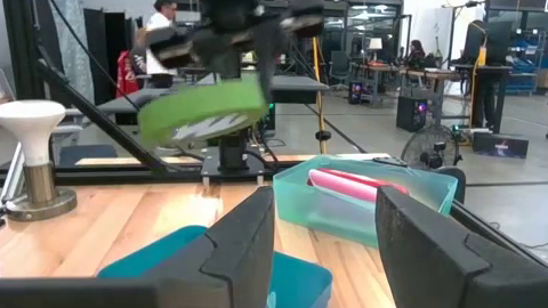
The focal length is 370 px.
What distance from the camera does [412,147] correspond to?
274.4 centimetres

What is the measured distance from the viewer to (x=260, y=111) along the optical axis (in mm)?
338

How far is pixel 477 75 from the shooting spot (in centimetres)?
368.0

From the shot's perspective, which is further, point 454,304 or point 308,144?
point 308,144

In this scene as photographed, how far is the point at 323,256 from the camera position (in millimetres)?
491

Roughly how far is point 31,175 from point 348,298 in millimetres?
519

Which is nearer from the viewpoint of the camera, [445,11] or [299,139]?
[299,139]

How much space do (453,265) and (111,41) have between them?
5.80 m

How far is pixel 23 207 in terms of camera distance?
59.9 cm

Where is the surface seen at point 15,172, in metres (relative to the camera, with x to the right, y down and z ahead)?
(-0.427, 0.030, 0.633)

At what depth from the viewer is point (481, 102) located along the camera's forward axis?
3.77m

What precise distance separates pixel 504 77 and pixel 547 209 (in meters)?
1.66

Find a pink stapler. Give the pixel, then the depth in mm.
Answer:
[348, 184], 543 mm

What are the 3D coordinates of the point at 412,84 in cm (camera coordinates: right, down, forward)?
(195.2, -96.9, 503.0)

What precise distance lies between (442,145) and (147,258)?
265.8 centimetres

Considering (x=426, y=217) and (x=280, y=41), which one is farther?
(x=280, y=41)

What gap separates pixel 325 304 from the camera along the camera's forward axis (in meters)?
0.32

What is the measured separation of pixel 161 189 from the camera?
2.359 ft
